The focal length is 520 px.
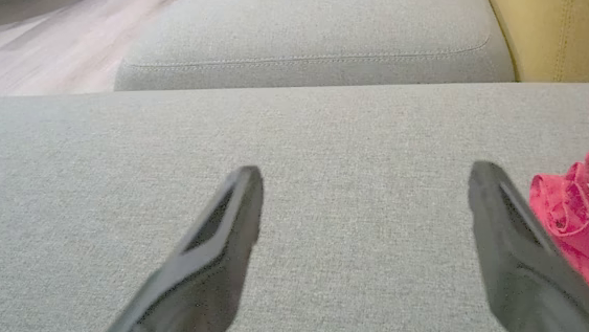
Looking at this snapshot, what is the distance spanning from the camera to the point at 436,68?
643mm

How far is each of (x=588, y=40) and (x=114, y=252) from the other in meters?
0.525

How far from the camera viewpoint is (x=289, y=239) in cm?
32.0

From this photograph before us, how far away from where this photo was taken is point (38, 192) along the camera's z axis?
1.345 feet

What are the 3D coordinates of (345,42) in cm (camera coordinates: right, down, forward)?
(6.8, -16.4, 67.4)

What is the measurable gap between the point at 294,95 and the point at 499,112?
0.644 ft

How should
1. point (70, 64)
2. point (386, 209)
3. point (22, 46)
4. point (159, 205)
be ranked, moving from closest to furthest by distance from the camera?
point (386, 209) → point (159, 205) → point (70, 64) → point (22, 46)

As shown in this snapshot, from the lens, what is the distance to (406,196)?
13.10 inches

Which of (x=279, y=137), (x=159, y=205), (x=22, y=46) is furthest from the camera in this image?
(x=22, y=46)

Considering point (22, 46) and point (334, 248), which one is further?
point (22, 46)

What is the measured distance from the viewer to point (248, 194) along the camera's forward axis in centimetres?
10.4

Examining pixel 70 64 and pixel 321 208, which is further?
pixel 70 64

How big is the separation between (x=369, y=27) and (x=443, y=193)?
1.343 ft

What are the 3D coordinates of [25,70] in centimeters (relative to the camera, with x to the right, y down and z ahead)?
(-84.6, -30.4, 172.1)

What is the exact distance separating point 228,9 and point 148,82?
6.43 inches

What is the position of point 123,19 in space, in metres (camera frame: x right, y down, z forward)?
(-0.649, -0.564, 2.036)

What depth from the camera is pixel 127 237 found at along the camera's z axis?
0.349 m

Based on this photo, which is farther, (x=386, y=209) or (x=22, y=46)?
(x=22, y=46)

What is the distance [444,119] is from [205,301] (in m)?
0.358

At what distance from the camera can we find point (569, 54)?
56.3 centimetres

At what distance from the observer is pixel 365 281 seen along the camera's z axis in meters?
0.285

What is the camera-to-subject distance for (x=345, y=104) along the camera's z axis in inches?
18.25

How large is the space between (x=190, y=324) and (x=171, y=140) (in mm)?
379
